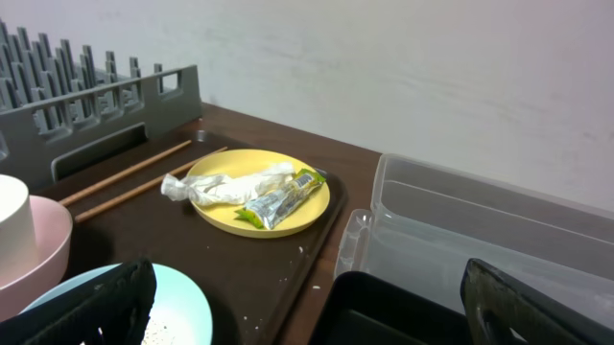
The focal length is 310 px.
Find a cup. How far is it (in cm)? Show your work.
Pixel: (17, 238)
Endpoints: (19, 180), (19, 277)
Size in pixels = 277 - 180 = 97 px
Physical size ~ 6.9 cm
Distance from the camera = focal length * physical size / size in pixels = 310 * 6.9 / 97 = 22.1 cm
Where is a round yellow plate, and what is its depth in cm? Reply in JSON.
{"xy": [237, 163], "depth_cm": 46.3}
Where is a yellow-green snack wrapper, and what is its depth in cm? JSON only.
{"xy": [267, 210], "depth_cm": 36.4}
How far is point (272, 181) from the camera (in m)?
0.422
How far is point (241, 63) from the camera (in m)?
0.624
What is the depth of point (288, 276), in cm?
31.1
